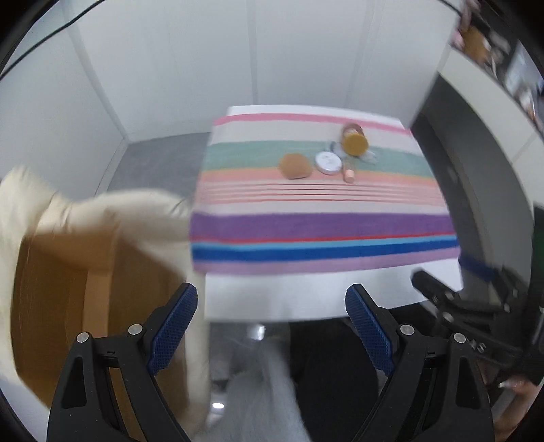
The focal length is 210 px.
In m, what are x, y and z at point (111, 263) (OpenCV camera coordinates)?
(-0.157, 0.033, 0.160)

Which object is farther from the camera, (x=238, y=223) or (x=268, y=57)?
(x=268, y=57)

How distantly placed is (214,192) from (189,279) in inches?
6.89

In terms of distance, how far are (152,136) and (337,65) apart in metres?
1.139

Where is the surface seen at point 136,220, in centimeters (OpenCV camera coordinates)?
(-24.4, -1.8, 32.4)

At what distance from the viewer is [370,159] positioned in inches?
16.92

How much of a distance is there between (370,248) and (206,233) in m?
0.294

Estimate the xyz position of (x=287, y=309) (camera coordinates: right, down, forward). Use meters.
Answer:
(0.027, 0.123, 0.310)

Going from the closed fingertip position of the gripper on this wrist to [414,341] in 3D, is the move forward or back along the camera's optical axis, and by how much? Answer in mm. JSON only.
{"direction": "back", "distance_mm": 72}

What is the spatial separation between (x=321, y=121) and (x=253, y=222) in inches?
13.43

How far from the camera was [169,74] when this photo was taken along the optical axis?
0.708 m

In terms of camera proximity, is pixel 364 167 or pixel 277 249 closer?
pixel 277 249

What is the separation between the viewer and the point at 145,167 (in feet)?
3.293

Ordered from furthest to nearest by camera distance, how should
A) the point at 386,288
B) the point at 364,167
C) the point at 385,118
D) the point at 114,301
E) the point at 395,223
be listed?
the point at 385,118 → the point at 364,167 → the point at 395,223 → the point at 386,288 → the point at 114,301

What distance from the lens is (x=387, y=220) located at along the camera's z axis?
1.217 ft

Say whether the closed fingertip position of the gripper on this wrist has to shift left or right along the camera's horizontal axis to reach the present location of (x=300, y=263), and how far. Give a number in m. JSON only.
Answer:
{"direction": "right", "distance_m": 0.049}

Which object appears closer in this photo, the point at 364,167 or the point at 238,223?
the point at 238,223

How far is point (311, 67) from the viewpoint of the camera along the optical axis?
0.707 m

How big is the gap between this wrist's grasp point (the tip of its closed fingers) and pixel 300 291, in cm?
20.6

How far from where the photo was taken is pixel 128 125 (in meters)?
0.957

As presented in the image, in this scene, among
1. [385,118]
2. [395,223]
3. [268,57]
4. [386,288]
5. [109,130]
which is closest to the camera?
[386,288]

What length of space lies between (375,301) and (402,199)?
23.5 centimetres

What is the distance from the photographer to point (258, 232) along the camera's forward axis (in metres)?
0.360

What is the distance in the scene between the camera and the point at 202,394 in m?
0.290

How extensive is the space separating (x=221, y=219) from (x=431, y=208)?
47.1cm

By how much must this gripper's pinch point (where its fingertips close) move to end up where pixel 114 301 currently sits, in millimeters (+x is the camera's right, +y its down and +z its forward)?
(-151, 34, 22)

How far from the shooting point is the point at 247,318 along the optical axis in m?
0.304
